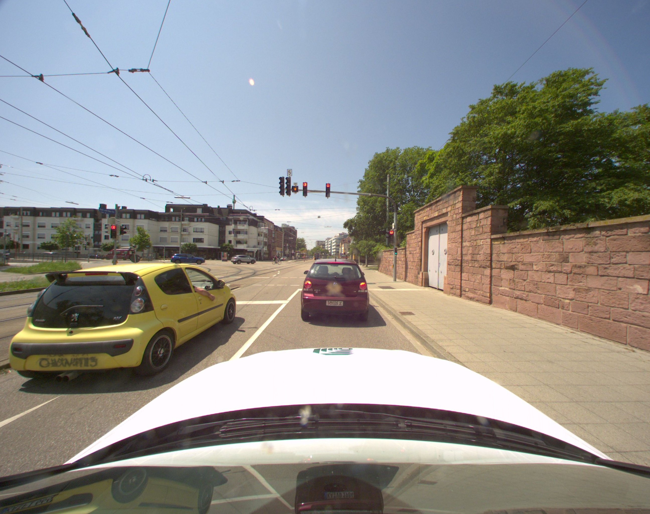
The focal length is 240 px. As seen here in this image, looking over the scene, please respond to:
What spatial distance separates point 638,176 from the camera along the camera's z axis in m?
12.1

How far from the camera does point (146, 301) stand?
3129 millimetres

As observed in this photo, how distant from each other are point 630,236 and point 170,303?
698 centimetres

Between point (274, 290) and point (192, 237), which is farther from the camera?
point (192, 237)

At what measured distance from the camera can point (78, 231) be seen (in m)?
61.4

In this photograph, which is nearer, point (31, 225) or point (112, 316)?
point (112, 316)

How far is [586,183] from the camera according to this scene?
11.2 m

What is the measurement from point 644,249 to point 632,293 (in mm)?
666

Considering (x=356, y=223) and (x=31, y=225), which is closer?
(x=356, y=223)

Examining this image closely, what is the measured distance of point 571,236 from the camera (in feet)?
15.3

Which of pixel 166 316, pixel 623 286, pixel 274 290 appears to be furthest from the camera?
pixel 274 290

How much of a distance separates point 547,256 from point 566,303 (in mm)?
987

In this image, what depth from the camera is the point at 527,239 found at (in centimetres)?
565

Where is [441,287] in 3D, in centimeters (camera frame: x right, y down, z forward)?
(486, 137, 1057)

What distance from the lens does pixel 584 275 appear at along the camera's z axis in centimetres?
443

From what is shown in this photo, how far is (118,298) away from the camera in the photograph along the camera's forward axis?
3.08 m

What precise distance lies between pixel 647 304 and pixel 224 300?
706cm

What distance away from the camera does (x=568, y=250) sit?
4.74m

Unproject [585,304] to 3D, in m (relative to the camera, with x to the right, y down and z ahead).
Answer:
(4.60, 0.86, 4.37)

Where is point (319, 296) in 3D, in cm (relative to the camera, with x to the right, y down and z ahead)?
(-24, 91, 554)

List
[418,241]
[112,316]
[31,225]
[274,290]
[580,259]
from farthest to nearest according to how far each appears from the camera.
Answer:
[31,225] → [418,241] → [274,290] → [580,259] → [112,316]

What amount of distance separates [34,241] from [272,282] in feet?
284

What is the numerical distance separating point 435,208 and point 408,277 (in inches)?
192
